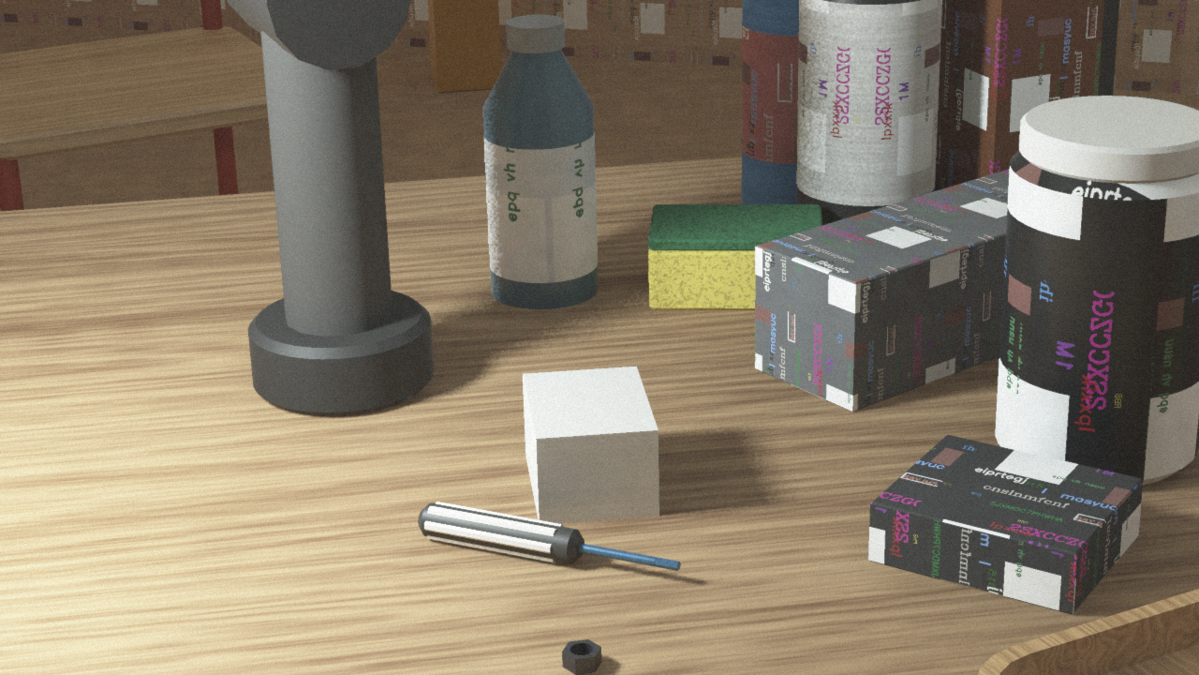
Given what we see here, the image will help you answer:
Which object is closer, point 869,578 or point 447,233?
point 869,578

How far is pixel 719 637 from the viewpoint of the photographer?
78.7 cm

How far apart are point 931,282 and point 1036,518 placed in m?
0.194

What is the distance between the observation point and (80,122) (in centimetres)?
254.5

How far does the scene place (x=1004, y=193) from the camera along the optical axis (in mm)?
1060

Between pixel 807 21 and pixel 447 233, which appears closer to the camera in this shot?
pixel 807 21

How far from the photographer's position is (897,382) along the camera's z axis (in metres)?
0.986

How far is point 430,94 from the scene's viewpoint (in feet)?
14.203

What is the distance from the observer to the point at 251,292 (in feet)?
3.731

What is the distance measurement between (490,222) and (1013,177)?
324 mm

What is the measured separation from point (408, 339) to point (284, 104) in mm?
125

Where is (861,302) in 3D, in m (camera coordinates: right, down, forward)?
(0.120, -0.016, 0.954)

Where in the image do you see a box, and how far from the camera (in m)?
(885, 295), 0.963 m

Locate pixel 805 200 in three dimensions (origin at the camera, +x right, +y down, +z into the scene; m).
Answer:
(0.113, -0.075, 1.146)

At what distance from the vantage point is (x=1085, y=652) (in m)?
0.742

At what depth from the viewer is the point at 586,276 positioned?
43.63 inches

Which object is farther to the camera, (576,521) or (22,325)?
(22,325)

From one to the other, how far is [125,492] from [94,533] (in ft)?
0.127
